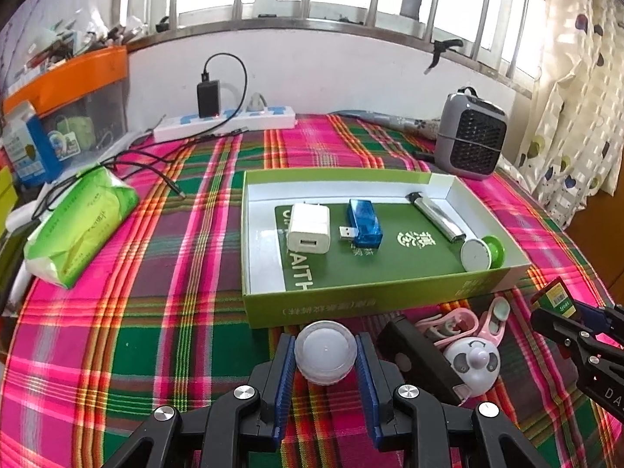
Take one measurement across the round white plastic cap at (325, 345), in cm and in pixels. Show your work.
Actual span: about 2.9 cm
Edge pixels: (325, 320), (325, 385)
Span in the image = 385 - 320 = 65 px
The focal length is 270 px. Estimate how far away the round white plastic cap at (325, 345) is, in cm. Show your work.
Distance from the camera = focal length * actual span / span in the image = 270 * 2.9 / 65 = 12.0 cm
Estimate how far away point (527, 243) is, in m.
0.28
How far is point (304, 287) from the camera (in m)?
0.19
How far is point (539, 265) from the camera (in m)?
0.25
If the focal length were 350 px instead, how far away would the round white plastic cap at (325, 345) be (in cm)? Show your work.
Distance from the camera = focal length * actual span / span in the image = 350 * 2.9 / 65 = 15.6 cm
